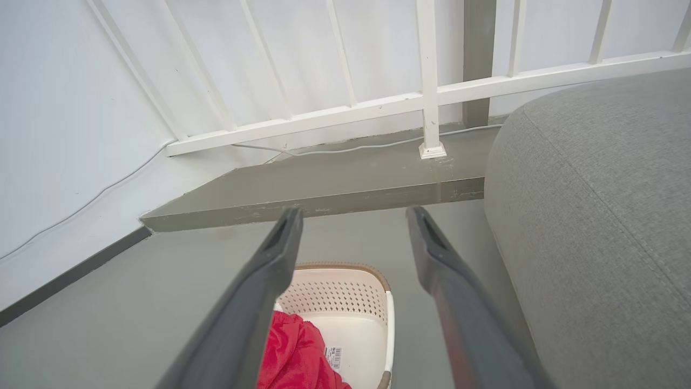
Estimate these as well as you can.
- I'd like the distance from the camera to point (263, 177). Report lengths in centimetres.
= 95
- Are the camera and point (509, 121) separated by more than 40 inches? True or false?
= False.
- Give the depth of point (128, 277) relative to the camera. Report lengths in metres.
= 0.82
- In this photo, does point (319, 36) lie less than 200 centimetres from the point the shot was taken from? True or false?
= True.
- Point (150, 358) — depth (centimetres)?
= 58
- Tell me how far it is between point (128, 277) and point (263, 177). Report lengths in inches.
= 21
